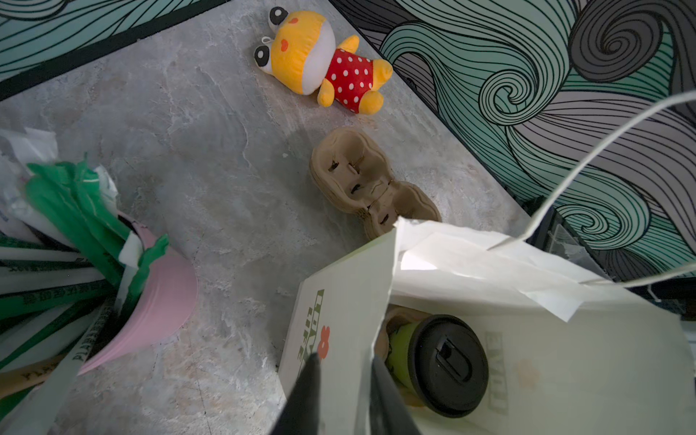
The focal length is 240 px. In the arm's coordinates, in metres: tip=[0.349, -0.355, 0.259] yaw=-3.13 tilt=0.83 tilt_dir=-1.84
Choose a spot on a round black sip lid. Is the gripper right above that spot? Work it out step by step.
Round black sip lid: at (448, 365)
Where the gripper would land: (284, 327)
Gap right in the picture ≈ 0.148 m
Gap up in the picture ≈ -0.030 m
Picture right, in the arm's axes = (cos(yaw), sin(yaw)) = (cos(-3.13), sin(-3.13)) = (-1.000, -0.012)
Picture up, in the arm's axes = (-sin(yaw), cos(yaw)) = (0.012, -1.000)
Move = gap right * picture right + gap up * picture up = 0.148 * (-1.000, -0.012) + (-0.030) * (0.012, -1.000) = (-0.148, 0.028) m
New position = tip + move = (0.349, -0.355) + (-0.148, 0.028) = (0.201, -0.327) m
Distance to move = sqrt((-0.148)^2 + 0.028^2) = 0.151 m
Lined up (within 0.02 m)? 0.151 >= 0.02, so no
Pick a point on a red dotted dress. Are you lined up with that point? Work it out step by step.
Red dotted dress: at (351, 78)
Where the gripper would land: (284, 327)
Gap right in the picture ≈ 0.075 m
Gap up in the picture ≈ 0.350 m
Picture right, in the arm's axes = (cos(yaw), sin(yaw)) = (cos(-3.13), sin(-3.13)) = (-1.000, -0.012)
Picture up, in the arm's axes = (-sin(yaw), cos(yaw)) = (0.012, -1.000)
Move = gap right * picture right + gap up * picture up = 0.075 * (-1.000, -0.012) + 0.350 * (0.012, -1.000) = (-0.071, -0.351) m
New position = tip + move = (0.349, -0.355) + (-0.071, -0.351) = (0.278, -0.706) m
Distance to move = sqrt((-0.071)^2 + (-0.351)^2) = 0.358 m
Lined up (within 0.02 m)? 0.358 >= 0.02, so no
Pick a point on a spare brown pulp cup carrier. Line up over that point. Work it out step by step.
Spare brown pulp cup carrier: at (361, 180)
Where the gripper would land: (284, 327)
Gap right in the picture ≈ 0.103 m
Gap up in the picture ≈ 0.201 m
Picture right, in the arm's axes = (cos(yaw), sin(yaw)) = (cos(-3.13), sin(-3.13)) = (-1.000, -0.012)
Picture up, in the arm's axes = (-sin(yaw), cos(yaw)) = (0.012, -1.000)
Move = gap right * picture right + gap up * picture up = 0.103 * (-1.000, -0.012) + 0.201 * (0.012, -1.000) = (-0.101, -0.202) m
New position = tip + move = (0.349, -0.355) + (-0.101, -0.202) = (0.248, -0.557) m
Distance to move = sqrt((-0.101)^2 + (-0.202)^2) = 0.226 m
Lined up already (within 0.02 m)? 0.226 >= 0.02, so no
